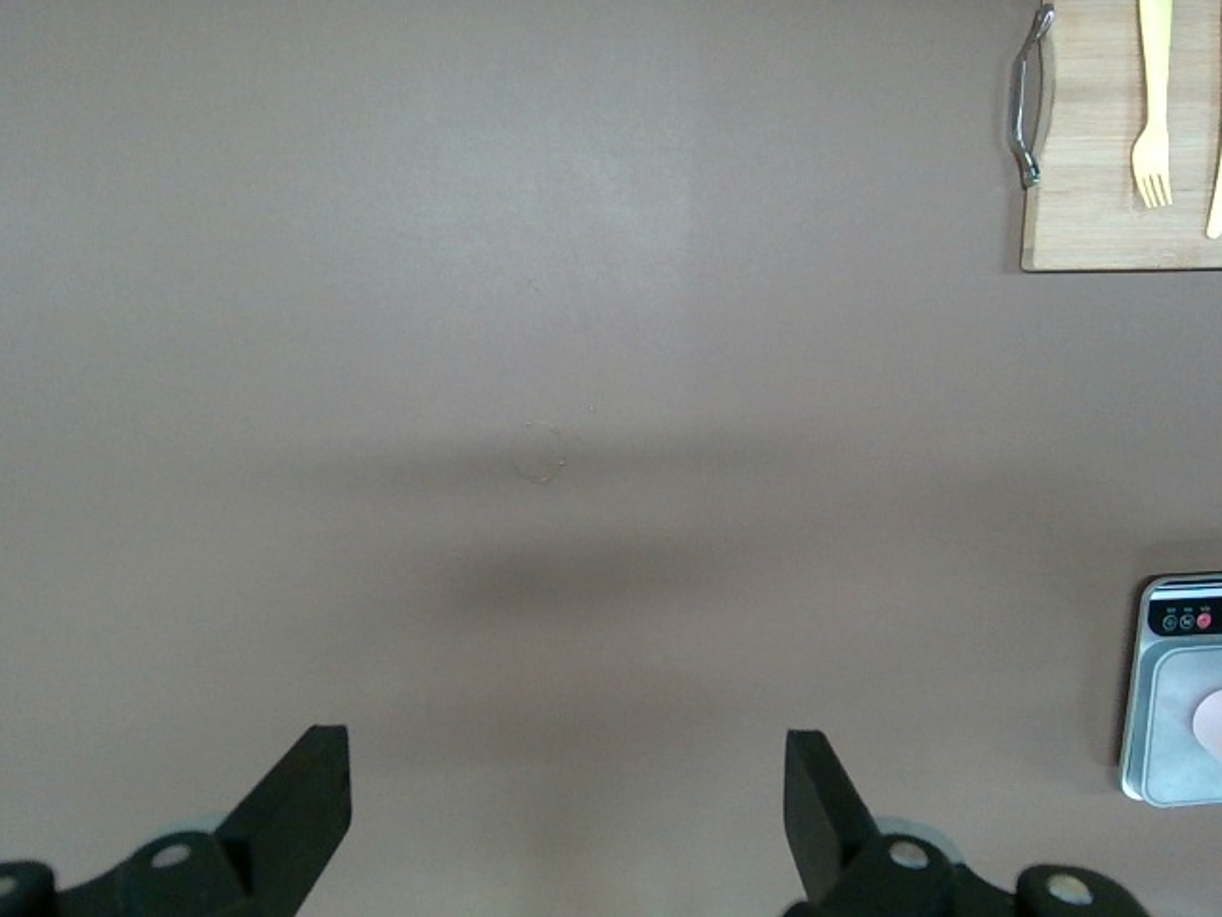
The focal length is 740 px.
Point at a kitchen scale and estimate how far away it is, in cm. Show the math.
Position in the image: (1173, 725)
Opposite edges: (1171, 577), (1171, 805)
Size in the image = 805 - 577 = 228 px
Physical size ≈ 19.7 cm
Depth = focal length * physical size / size in the image = 740 * 19.7 / 228 = 63.9 cm
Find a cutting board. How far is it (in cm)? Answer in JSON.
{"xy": [1089, 220], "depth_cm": 53.9}
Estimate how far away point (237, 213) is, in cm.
50.4
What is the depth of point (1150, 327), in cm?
56.5
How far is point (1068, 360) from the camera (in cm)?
56.7
